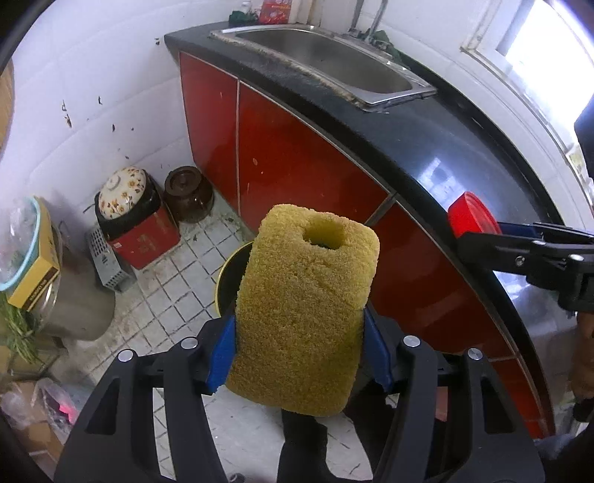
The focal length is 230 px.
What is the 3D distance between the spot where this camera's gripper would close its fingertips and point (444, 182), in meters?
0.243

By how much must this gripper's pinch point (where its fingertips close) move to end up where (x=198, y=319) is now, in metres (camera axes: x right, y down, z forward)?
(-0.386, 0.273, 0.662)

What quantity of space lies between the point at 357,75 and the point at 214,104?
0.412m

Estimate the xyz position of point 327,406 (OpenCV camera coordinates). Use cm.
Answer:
(1.4, 7.8, 8.7)

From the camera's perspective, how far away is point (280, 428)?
656mm

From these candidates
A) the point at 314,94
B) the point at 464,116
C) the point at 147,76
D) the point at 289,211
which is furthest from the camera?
the point at 147,76

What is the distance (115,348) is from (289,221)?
1035mm

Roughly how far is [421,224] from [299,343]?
26.3 cm

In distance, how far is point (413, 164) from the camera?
240mm

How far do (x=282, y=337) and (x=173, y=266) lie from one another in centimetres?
93.0

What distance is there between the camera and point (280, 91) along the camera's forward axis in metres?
0.284

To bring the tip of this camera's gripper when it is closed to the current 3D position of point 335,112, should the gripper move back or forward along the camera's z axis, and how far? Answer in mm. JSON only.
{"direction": "forward", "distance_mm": 125}

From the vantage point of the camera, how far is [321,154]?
0.358 meters

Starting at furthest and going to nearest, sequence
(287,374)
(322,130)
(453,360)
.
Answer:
(322,130) → (287,374) → (453,360)

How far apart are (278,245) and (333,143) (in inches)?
10.53

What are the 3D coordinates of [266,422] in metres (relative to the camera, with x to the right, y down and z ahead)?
(-0.119, 0.691, 0.659)

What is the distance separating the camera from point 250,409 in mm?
674

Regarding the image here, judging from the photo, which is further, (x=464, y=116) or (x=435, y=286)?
(x=464, y=116)

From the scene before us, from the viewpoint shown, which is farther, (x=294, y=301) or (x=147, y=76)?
(x=147, y=76)

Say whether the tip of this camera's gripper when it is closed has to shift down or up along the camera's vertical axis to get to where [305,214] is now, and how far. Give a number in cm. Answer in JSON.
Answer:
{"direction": "up", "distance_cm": 4.8}

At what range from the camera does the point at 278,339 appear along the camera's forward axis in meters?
0.096

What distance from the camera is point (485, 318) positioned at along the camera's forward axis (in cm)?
25.2

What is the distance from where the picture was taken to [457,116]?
0.396 m

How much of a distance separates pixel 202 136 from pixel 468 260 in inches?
32.97

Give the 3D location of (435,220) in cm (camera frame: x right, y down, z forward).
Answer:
(16.1, -2.3, 23.4)

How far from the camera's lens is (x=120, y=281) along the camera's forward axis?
700mm
